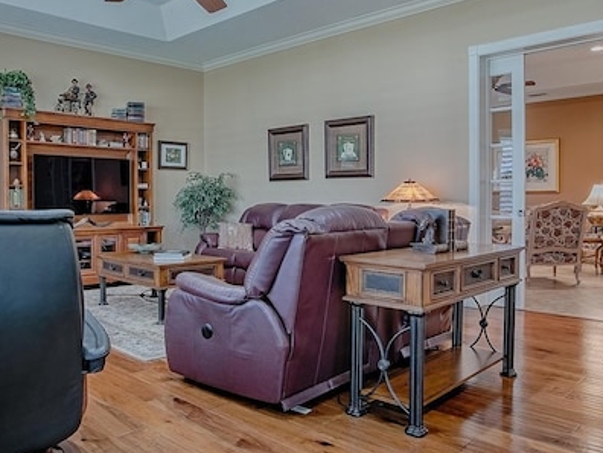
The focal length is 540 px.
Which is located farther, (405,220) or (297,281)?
(405,220)

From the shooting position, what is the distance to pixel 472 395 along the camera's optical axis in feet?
9.68

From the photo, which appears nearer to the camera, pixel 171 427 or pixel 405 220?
pixel 171 427

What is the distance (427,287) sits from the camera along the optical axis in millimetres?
2329

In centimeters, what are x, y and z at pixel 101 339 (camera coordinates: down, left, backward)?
(42, 74, -198)

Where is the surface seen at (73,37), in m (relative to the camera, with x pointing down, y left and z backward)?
(-2.27, 2.74, -6.25)

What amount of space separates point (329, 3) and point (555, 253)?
4.04m

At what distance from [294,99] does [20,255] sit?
17.3ft

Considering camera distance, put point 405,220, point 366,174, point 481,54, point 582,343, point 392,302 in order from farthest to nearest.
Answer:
1. point 366,174
2. point 481,54
3. point 582,343
4. point 405,220
5. point 392,302

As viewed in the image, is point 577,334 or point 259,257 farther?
point 577,334

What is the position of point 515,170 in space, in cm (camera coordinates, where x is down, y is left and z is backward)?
(-52, -196, -499)

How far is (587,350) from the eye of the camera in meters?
3.81

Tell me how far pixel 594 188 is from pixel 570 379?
6.28 m

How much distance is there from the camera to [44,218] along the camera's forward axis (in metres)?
1.76

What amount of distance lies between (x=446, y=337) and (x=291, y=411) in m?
1.50

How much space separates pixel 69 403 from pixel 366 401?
1422 mm

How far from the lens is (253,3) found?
543 cm

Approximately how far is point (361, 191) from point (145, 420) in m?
3.99

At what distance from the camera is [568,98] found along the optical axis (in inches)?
385

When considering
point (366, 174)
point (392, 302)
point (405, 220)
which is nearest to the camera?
point (392, 302)

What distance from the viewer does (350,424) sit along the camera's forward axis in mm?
2538

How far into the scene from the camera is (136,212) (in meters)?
6.86

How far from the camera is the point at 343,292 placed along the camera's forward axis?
2.71 m
